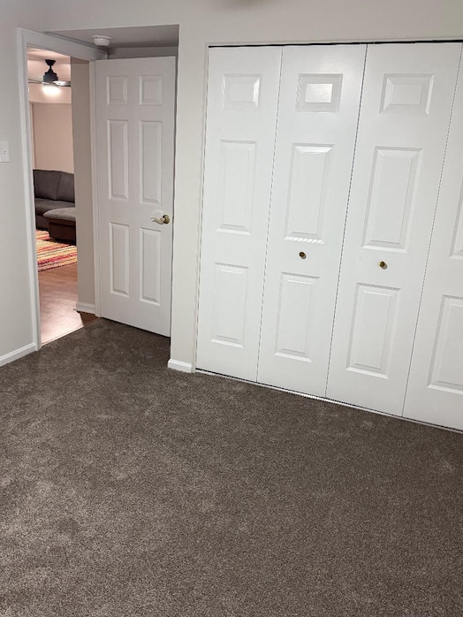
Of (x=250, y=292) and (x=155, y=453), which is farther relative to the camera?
(x=250, y=292)

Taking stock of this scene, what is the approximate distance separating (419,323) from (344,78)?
1.35 m

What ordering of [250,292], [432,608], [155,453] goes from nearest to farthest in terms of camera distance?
[432,608] < [155,453] < [250,292]

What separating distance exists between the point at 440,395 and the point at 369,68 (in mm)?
1775

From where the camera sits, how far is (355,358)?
119 inches

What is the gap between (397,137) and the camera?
2608 millimetres

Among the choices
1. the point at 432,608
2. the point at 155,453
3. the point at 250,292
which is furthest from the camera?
the point at 250,292

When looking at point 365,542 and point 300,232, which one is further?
point 300,232

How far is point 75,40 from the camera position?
11.2ft

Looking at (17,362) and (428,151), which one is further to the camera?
(17,362)

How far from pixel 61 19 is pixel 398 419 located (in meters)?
3.13

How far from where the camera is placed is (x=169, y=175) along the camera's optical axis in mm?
3543

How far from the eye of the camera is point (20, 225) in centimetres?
331

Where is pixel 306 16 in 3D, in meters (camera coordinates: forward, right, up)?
(2.57, 0.38, 1.47)

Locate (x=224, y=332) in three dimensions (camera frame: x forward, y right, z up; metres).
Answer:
(3.29, -0.04, -0.15)

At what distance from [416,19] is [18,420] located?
111 inches

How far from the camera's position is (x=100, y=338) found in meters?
3.85

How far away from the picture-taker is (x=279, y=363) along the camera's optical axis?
3204 mm

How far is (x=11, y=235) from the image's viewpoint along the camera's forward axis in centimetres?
325

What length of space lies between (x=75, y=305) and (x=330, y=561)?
3.24m

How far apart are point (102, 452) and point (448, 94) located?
7.91 feet

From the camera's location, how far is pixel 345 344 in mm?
3011

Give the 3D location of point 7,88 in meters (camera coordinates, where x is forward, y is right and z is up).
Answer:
(3.01, -1.33, 1.30)
